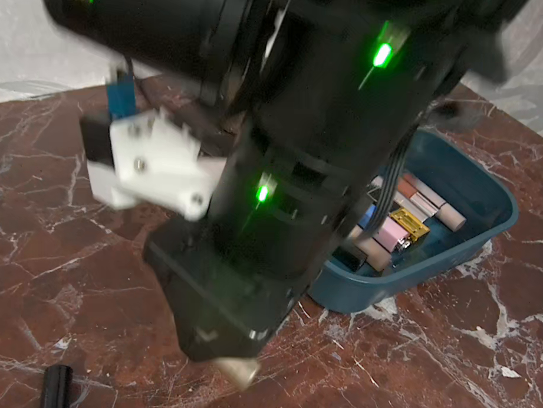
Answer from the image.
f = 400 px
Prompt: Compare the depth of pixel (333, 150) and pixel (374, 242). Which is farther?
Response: Pixel (374, 242).

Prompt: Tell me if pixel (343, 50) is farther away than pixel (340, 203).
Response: No.

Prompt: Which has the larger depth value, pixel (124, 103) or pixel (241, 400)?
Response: Pixel (241, 400).

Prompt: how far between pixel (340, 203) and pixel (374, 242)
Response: 0.280 m.

